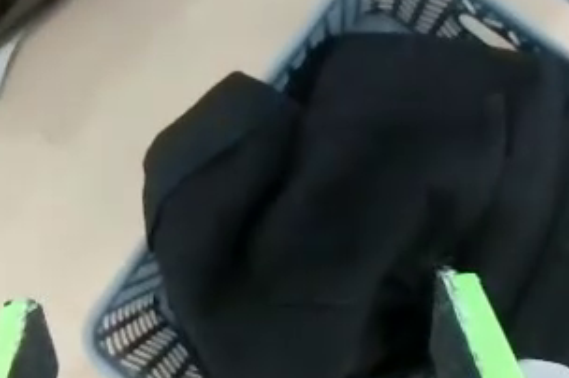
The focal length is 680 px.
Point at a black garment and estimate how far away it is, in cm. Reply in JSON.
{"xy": [307, 208], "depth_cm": 32.5}
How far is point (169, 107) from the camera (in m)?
0.500
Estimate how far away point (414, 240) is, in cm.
31.1
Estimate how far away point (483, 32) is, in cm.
40.2
